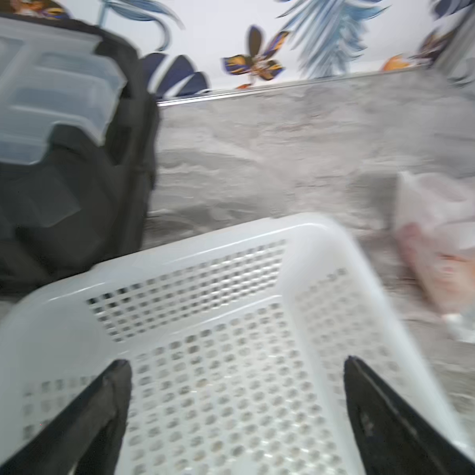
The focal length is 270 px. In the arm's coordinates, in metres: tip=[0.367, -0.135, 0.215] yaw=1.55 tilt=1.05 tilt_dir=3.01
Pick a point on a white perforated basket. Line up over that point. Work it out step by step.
White perforated basket: pixel (237, 314)
Where the gripper would land: (201, 394)
Gap right in the picture ≈ 0.034 m
Gap up in the picture ≈ 0.070 m
Picture right, in the arm's axes = (cos(yaw), sin(yaw)) = (cos(1.55), sin(1.55)) = (0.021, 1.000)
Picture up, in the arm's axes = (-sin(yaw), cos(yaw)) = (-1.000, 0.021)
Move = gap right · picture right + gap up · picture up = 0.034 · (0.021, 1.000) + 0.070 · (-1.000, 0.021) = (-0.069, 0.035) m
Goal = tip + move = (0.367, -0.135) + (-0.069, 0.035) = (0.298, -0.100) m
Length of the move = √((-0.069)² + 0.035²) = 0.077 m
Lined up to begin with (within 0.02 m)? 0.077 ≥ 0.02, so no
